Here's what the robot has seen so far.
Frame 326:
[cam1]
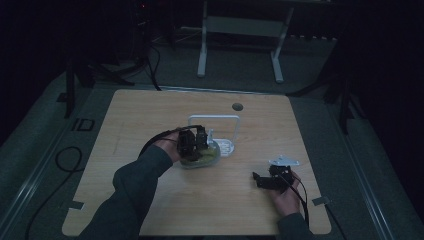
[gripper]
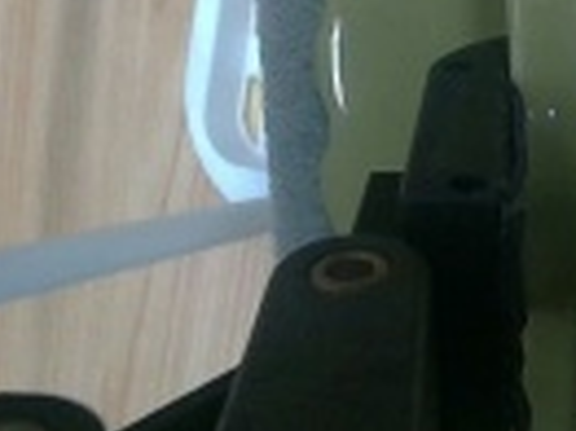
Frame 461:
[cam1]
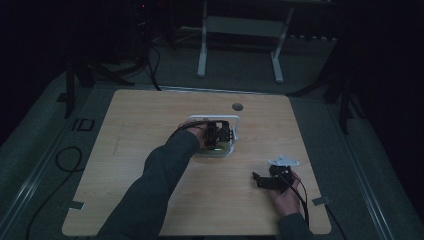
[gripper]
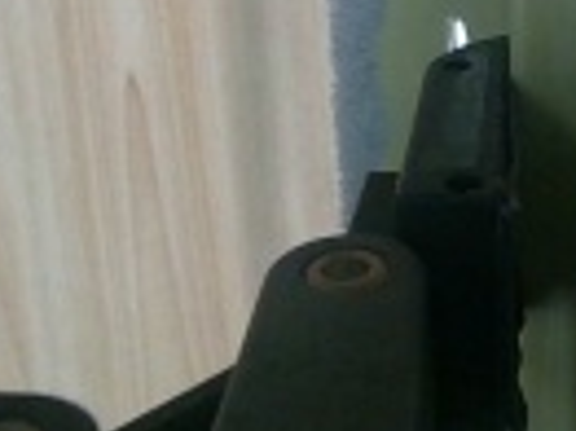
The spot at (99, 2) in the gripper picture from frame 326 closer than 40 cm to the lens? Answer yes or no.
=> Yes.
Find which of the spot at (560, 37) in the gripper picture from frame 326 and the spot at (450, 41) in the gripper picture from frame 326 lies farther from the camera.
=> The spot at (450, 41) in the gripper picture from frame 326.
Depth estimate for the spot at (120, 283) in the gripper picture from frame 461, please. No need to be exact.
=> 25 cm.
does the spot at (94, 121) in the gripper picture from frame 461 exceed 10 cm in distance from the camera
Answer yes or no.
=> Yes.
